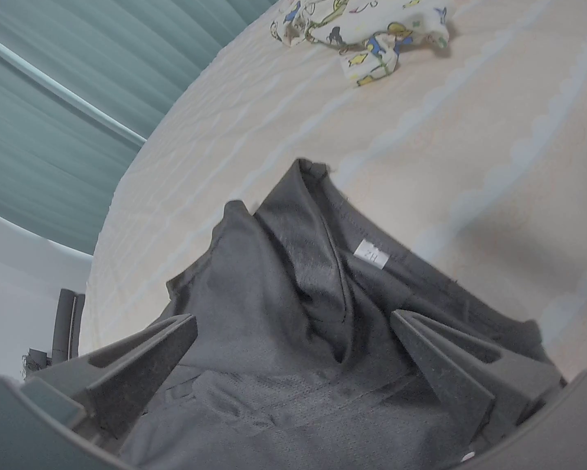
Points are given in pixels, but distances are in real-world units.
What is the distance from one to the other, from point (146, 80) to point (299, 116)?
56.50 inches

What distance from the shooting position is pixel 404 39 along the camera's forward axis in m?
0.13

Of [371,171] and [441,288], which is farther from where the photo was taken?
[371,171]

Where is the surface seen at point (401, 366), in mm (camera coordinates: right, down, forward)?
(51, 64, 88)

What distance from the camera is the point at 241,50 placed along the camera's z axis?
1.676 ft

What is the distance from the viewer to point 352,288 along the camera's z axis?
0.381 ft

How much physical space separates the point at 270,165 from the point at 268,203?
2.55 inches

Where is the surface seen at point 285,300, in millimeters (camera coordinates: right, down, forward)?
(-5, 40, 126)

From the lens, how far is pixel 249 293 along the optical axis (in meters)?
0.14

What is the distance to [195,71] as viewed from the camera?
40.24 inches

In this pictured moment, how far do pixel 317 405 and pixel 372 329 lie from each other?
0.05 m

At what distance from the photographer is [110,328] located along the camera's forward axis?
363 mm

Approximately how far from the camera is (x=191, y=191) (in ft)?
0.99

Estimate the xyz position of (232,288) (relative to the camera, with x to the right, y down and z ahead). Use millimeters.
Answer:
(-44, 40, 152)

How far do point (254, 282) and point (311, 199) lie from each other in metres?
0.07

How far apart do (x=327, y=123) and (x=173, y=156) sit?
1.370 feet

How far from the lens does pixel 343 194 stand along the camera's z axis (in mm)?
148

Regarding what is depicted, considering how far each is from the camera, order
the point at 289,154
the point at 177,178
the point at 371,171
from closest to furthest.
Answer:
the point at 371,171 < the point at 289,154 < the point at 177,178

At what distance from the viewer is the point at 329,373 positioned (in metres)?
0.10

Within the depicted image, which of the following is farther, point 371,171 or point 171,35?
point 171,35

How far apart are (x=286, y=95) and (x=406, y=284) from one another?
257 mm

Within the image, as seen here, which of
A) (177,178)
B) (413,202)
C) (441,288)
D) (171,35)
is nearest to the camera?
(441,288)

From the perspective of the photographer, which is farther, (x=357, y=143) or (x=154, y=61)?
(x=154, y=61)
